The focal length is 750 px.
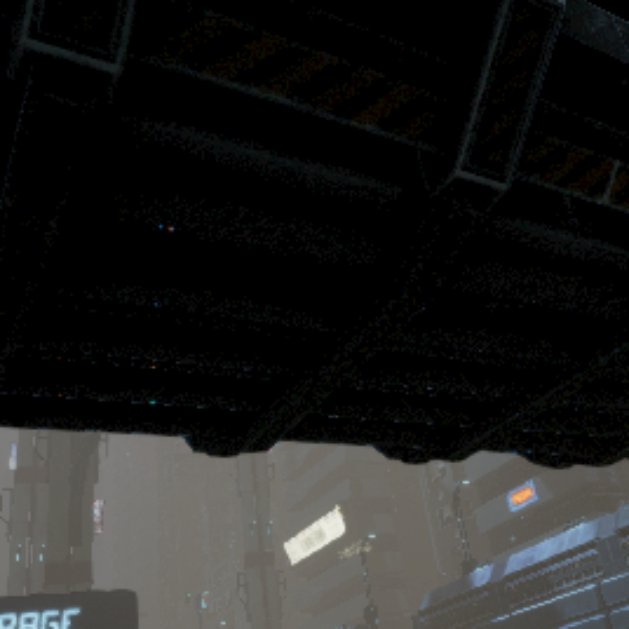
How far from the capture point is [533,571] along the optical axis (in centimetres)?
2722

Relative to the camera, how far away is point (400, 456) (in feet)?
16.2

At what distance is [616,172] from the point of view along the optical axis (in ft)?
9.43

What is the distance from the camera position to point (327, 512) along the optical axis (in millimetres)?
62721

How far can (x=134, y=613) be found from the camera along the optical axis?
90.5ft

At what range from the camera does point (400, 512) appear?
6170 cm

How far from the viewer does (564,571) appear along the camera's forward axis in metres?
25.9

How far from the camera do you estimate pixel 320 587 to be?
206 feet

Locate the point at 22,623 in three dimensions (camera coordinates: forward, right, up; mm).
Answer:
(25944, -9407, -10179)

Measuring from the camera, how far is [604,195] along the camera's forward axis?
2.88m

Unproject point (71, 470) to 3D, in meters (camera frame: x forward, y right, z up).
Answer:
(41.34, -12.51, -8.27)
